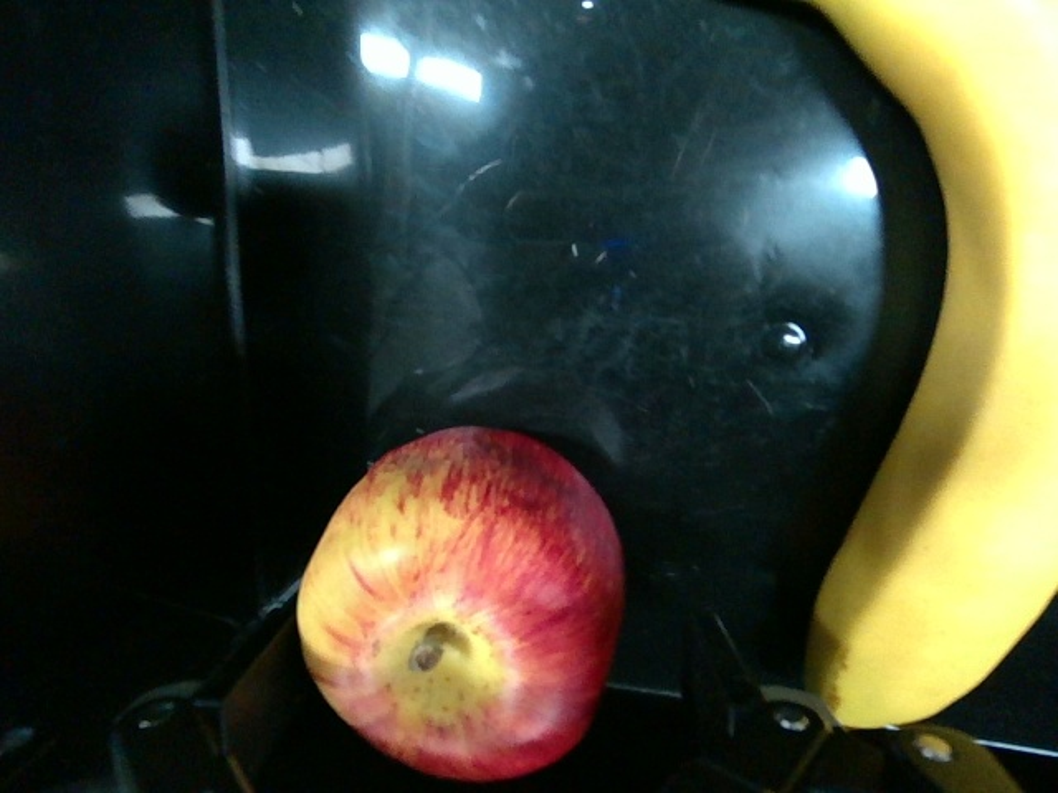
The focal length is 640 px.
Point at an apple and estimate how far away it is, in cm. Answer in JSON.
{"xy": [460, 595], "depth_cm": 12.0}
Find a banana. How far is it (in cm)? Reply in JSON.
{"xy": [943, 574], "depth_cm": 13.2}
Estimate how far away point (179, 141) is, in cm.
16.8
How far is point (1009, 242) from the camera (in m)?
0.12
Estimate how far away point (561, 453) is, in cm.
17.7
